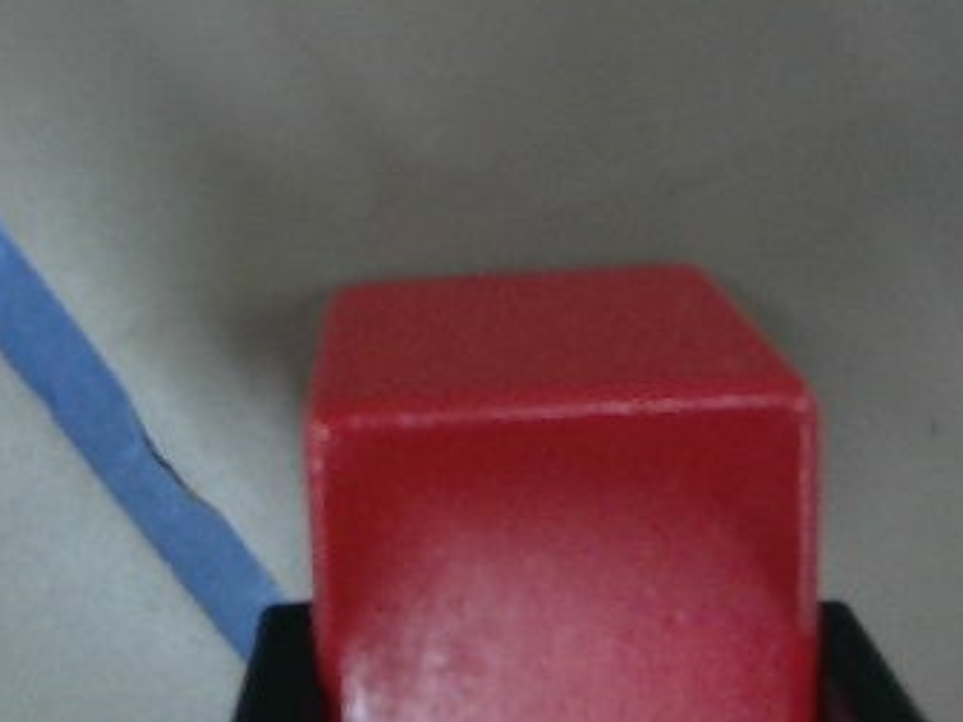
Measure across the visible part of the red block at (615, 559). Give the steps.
Physical span ≈ 4.8 cm
Edge pixels: (316, 575), (811, 550)
Apparent span = sqrt((811 - 316)^2 + (575 - 550)^2) = 496 px
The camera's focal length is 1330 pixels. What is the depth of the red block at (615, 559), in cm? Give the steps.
Distance = focal length * physical span / apparent span = 1330 * 4.8 / 496 = 12.9 cm
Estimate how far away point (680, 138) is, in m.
0.171
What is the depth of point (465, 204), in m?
0.171
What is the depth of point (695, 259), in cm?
17.5
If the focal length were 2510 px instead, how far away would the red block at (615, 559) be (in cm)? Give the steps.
Distance = focal length * physical span / apparent span = 2510 * 4.8 / 496 = 24.3 cm
